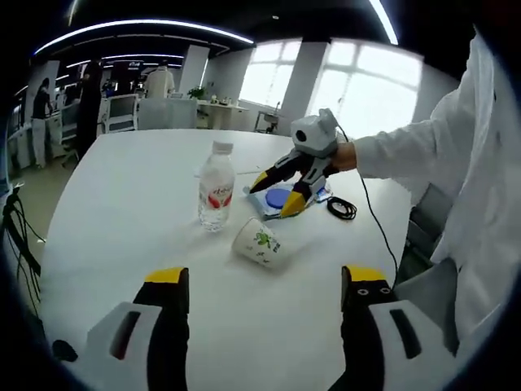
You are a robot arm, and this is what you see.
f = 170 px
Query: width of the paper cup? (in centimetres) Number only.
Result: 6
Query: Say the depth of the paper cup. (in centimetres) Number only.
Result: 27
